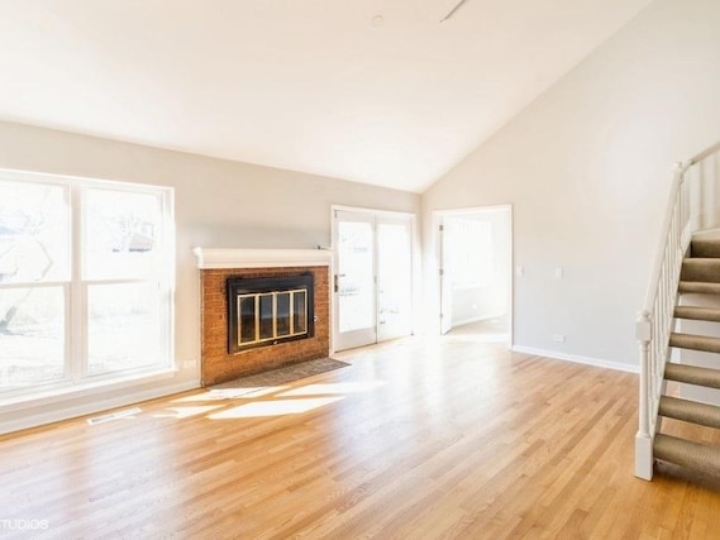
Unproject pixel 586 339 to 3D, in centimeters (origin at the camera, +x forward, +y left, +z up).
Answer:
(508, -278, -86)

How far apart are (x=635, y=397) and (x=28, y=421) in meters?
5.26

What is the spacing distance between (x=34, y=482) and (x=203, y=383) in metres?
1.77

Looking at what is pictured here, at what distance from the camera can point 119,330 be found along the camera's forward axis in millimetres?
3703

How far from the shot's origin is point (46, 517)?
205 cm

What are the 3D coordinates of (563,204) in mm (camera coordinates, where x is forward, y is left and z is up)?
(5197, -2562, 830)

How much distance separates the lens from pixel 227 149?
416 cm

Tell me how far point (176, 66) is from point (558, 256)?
473 centimetres

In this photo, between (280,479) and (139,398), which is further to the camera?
(139,398)

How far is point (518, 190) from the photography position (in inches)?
219

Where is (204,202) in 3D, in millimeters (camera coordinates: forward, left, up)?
(4126, 1619, 696)

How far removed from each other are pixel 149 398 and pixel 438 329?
14.5 feet

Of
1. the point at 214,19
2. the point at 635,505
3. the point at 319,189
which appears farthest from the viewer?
the point at 319,189

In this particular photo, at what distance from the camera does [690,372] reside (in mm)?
2770

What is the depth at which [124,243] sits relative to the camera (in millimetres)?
3728

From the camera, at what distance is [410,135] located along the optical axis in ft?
16.6

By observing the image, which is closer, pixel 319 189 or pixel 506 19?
pixel 506 19

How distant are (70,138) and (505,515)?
4.11 m

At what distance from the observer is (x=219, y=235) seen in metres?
4.25

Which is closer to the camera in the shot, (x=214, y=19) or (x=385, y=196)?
(x=214, y=19)

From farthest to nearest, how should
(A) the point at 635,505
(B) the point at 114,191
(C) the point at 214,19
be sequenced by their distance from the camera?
(B) the point at 114,191, (C) the point at 214,19, (A) the point at 635,505

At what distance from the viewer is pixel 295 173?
5014 mm

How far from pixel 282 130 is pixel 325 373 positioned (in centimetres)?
269
